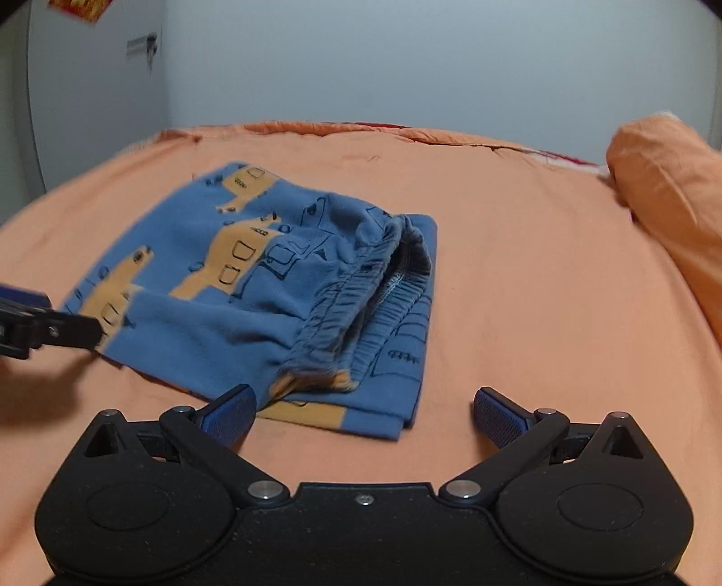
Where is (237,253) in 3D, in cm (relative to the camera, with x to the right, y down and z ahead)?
(-7.4, -3.4, 18.4)

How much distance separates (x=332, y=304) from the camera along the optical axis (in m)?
0.147

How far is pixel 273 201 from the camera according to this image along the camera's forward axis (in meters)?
0.230

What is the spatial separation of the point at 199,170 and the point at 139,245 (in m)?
0.268

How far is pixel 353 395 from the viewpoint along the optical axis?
0.138 meters

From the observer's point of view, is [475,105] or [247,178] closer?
[247,178]

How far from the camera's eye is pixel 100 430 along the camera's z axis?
0.065m

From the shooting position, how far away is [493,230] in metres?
0.279

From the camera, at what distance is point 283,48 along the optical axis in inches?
44.96

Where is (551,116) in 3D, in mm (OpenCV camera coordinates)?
(882, -923, 1219)

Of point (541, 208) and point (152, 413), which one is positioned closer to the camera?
point (152, 413)

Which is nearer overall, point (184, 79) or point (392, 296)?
point (392, 296)

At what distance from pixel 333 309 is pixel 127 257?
159 millimetres

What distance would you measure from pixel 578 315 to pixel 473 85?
145.7 cm

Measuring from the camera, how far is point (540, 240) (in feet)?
0.894

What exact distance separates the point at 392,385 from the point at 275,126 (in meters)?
0.623

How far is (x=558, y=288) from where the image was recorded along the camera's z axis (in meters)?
0.217

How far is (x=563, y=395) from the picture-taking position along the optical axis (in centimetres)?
14.6

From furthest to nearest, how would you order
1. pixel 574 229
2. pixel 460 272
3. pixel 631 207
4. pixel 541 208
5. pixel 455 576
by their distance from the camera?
pixel 631 207
pixel 541 208
pixel 574 229
pixel 460 272
pixel 455 576

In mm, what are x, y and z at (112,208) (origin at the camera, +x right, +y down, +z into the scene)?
(-315, -128, 319)

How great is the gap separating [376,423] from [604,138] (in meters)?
1.879

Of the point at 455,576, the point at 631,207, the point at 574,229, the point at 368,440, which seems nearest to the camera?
the point at 455,576

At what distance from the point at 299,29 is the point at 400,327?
1.584 metres
